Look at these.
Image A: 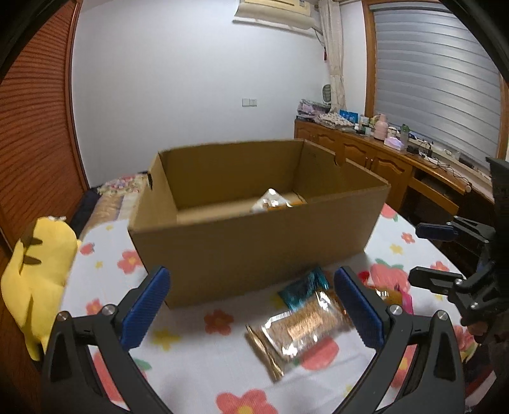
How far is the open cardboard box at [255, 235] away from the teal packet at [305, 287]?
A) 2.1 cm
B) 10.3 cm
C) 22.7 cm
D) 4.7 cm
B
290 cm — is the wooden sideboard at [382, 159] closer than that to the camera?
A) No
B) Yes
B
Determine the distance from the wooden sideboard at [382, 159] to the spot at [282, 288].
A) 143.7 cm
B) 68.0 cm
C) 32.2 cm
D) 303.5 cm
A
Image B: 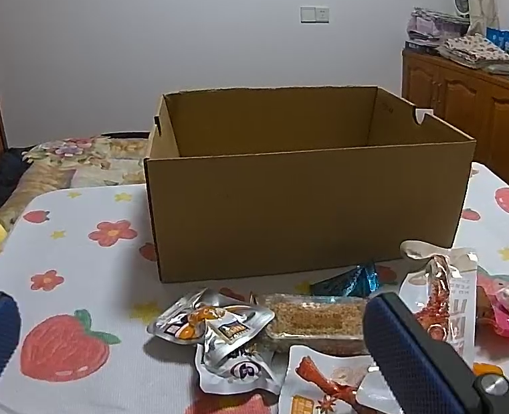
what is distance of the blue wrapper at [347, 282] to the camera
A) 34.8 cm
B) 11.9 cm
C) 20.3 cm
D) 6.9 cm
A
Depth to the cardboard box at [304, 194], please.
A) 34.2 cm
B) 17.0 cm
A
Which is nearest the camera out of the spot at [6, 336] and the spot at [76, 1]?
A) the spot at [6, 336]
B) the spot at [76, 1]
A
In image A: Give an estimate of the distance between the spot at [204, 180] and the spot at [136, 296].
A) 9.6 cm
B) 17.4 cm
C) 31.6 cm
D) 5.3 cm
C
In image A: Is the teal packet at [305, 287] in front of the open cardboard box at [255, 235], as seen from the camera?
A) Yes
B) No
B
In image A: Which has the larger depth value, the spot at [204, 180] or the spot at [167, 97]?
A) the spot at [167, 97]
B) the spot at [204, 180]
A
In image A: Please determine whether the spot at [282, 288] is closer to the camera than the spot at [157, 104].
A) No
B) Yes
B
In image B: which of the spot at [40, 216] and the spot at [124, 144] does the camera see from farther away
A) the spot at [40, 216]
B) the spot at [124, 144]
B
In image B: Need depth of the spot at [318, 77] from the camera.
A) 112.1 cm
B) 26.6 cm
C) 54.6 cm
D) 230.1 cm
D
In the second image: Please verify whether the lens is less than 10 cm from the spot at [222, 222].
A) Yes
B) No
B
